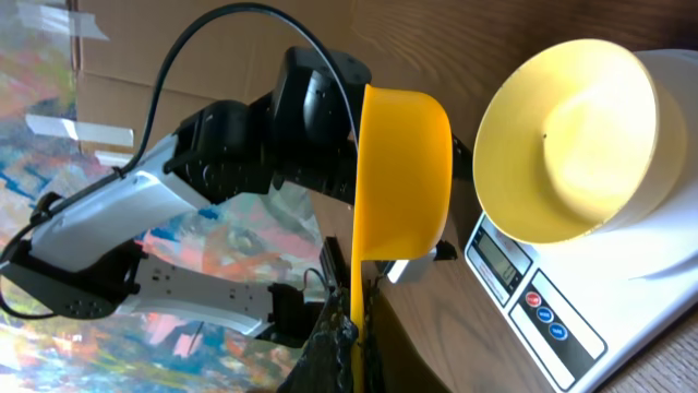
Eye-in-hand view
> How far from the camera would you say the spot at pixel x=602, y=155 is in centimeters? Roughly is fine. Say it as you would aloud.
twenty-two centimetres
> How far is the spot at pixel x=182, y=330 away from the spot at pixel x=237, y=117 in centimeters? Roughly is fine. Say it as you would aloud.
one hundred thirty-two centimetres
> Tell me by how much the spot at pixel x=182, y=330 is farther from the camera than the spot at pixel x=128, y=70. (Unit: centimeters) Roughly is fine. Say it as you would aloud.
fifty-two centimetres
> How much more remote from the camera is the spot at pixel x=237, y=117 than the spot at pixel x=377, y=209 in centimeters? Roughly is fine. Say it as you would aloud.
twenty centimetres
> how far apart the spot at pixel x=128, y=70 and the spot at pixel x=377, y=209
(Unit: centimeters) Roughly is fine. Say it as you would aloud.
ninety-six centimetres
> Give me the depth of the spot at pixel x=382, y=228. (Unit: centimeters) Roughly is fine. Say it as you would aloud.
ten centimetres
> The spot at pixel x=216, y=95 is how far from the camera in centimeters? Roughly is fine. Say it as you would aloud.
ninety-one centimetres
